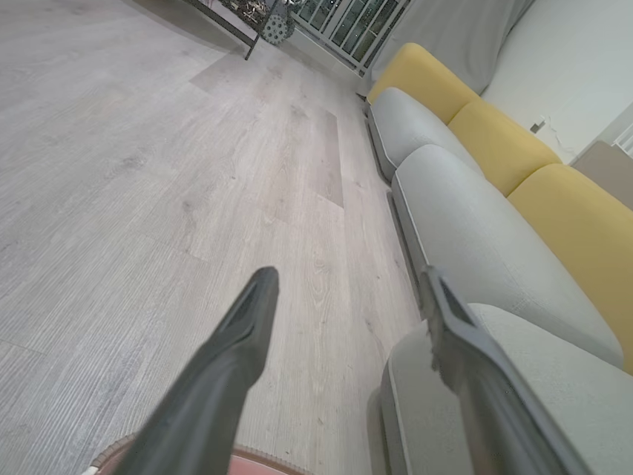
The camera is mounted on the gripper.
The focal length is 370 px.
foreground pick, the spot at pixel 361,312 vs the spot at pixel 412,352 = spot at pixel 412,352
depth of the spot at pixel 313,438 (cm) = 66.2
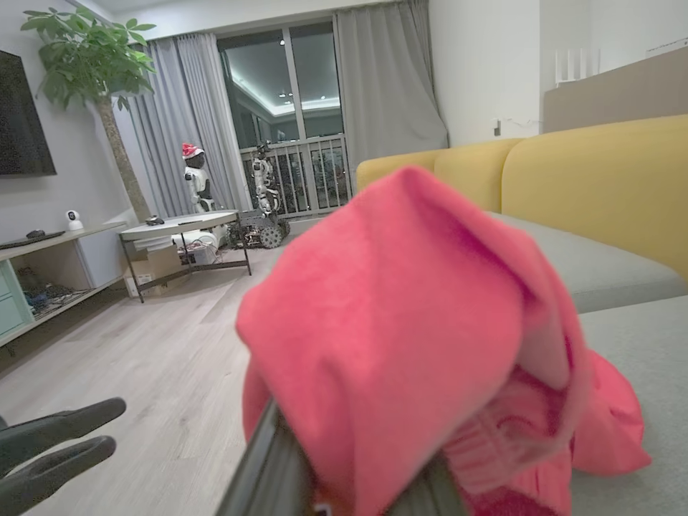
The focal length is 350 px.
foreground pick, the spot at pixel 41,233 vs the spot at pixel 337,115 = spot at pixel 41,233
depth of the spot at pixel 10,43 (cm) = 207.3
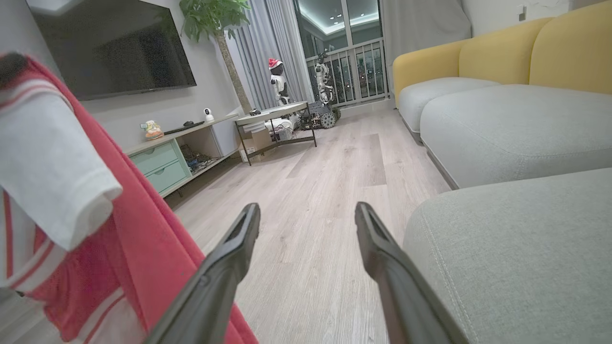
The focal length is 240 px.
foreground pick, the spot at pixel 215,46 vs the spot at pixel 505,195 = spot at pixel 505,195
depth of the spot at pixel 547,324 (cm) = 22.2
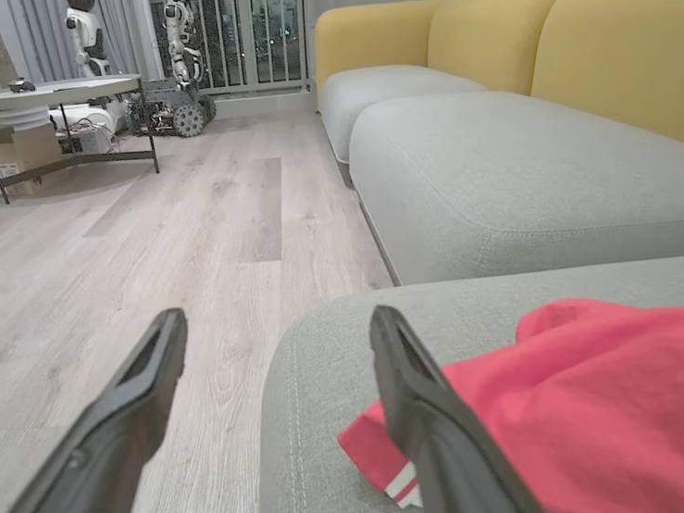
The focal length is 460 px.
foreground pick, the spot at pixel 253,268 vs the spot at pixel 301,18 = spot at pixel 253,268
depth of the spot at pixel 249,187 (cm) = 196.6
